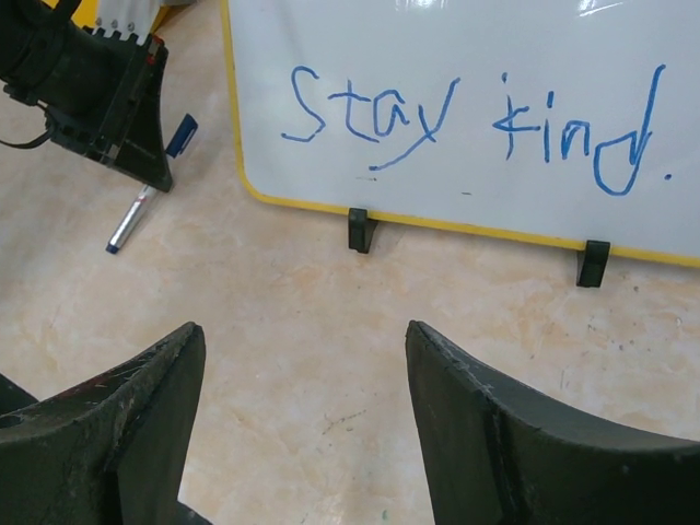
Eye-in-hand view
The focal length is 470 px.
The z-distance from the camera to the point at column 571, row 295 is 0.328 m.
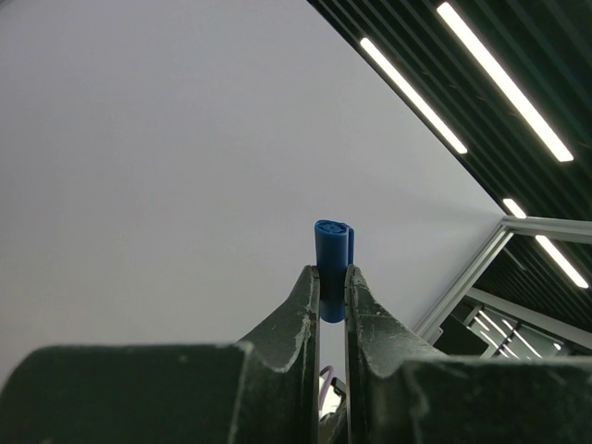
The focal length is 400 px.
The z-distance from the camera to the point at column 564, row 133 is 2.171 m.
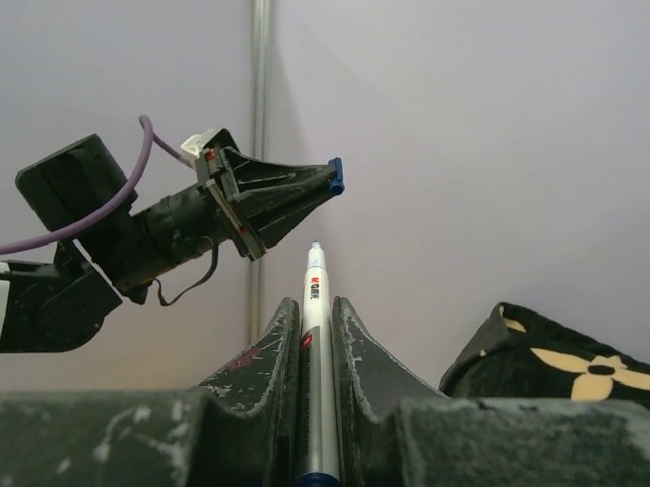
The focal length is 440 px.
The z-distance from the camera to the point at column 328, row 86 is 0.901 m.
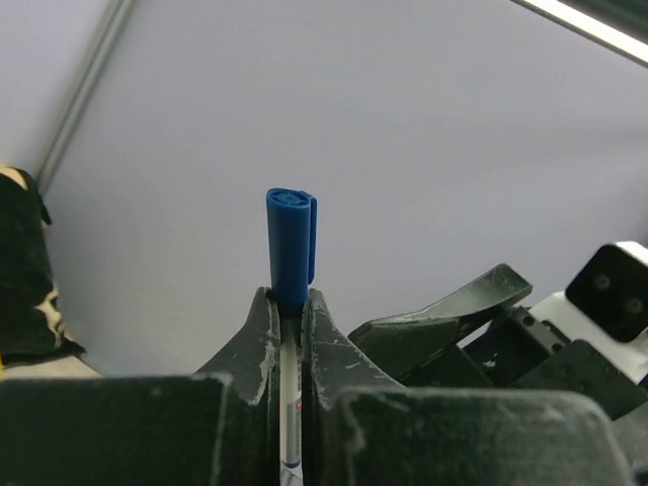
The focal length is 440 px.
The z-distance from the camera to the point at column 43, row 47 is 0.716 m.
